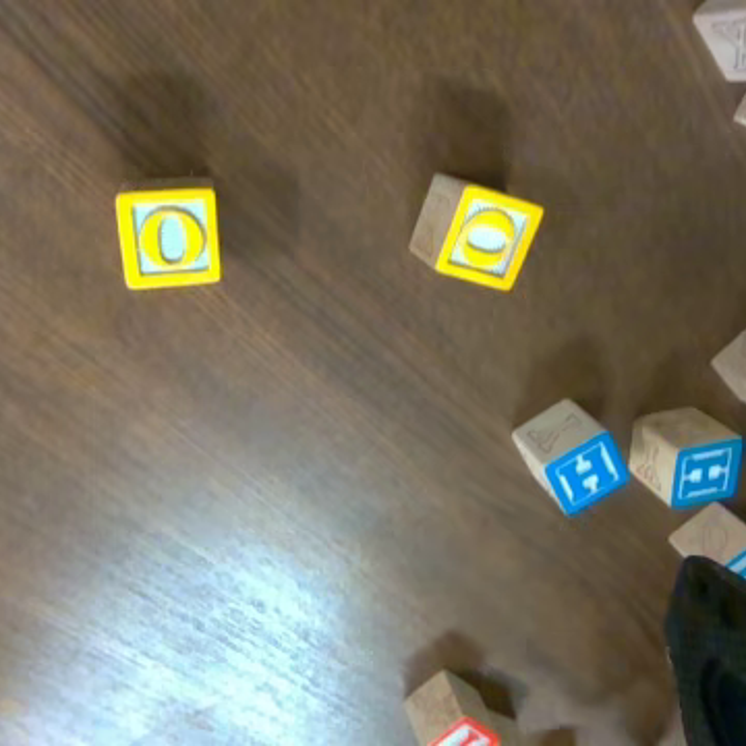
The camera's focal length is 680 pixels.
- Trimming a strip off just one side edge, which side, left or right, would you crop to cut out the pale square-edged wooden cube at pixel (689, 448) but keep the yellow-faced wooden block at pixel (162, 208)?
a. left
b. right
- b
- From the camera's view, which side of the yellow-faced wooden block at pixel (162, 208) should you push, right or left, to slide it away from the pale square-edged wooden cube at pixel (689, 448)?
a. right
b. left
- a
